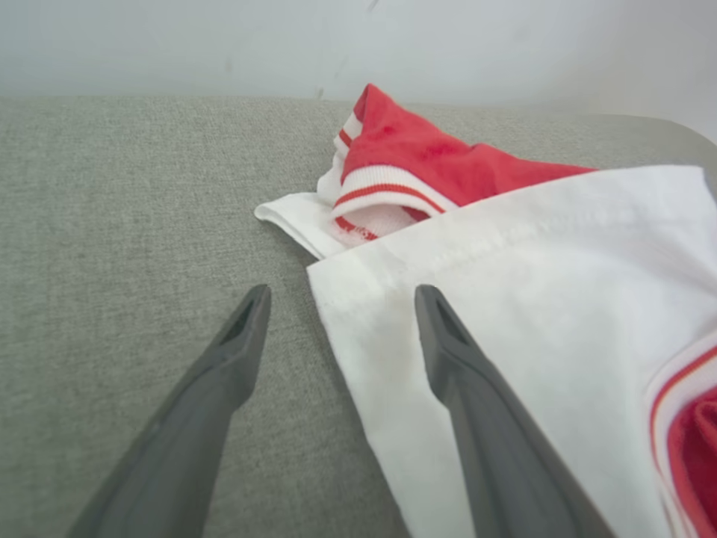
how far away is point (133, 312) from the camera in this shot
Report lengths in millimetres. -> 103 millimetres.
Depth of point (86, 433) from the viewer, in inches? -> 3.3 inches.
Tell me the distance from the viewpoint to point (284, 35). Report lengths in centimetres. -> 27.7 centimetres.
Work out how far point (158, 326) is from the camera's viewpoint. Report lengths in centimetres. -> 10.3 centimetres.
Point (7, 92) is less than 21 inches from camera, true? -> Yes.
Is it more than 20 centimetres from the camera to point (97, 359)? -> No.
